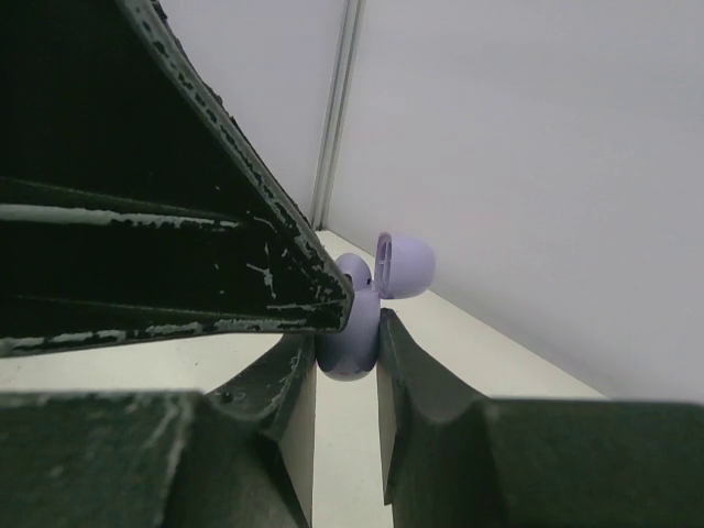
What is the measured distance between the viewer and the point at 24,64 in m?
0.064

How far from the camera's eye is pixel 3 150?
6.7 cm

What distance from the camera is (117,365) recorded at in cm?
44.0

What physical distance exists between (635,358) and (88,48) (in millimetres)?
656

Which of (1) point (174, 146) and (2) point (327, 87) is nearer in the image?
(1) point (174, 146)

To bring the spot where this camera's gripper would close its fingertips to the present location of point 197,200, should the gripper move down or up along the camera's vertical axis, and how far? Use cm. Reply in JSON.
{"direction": "up", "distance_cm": 3.0}

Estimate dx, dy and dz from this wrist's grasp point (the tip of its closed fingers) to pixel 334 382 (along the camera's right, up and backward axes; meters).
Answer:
(-0.020, -0.112, -0.334)

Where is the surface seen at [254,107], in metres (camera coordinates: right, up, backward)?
(-0.182, 0.293, -0.783)

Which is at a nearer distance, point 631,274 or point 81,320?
point 81,320

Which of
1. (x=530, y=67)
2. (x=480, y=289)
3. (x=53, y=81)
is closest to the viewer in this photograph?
(x=53, y=81)

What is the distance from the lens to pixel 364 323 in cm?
12.1

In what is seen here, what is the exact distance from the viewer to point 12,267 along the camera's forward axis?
2.85 inches

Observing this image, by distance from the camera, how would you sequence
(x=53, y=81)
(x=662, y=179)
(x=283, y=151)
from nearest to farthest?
(x=53, y=81)
(x=662, y=179)
(x=283, y=151)

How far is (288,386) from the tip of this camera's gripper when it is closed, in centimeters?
6.9

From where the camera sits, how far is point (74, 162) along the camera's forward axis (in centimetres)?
7.1

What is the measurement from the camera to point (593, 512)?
29 mm

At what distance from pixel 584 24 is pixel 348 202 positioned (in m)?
0.513

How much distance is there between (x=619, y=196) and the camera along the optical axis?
21.38 inches

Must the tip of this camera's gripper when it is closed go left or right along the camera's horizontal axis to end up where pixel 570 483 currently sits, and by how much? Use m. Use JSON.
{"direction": "right", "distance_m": 0.017}

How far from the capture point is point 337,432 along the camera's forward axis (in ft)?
1.367

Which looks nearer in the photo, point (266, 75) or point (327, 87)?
point (266, 75)

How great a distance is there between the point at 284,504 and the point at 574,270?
24.19 inches

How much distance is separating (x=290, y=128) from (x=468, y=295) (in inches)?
18.61

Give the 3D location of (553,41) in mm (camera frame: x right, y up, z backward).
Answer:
(271, 306, -574)

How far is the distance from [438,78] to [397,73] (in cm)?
9.3

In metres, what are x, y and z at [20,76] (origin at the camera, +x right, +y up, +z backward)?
(-0.051, 0.029, -0.065)

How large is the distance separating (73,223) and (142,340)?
0.079ft
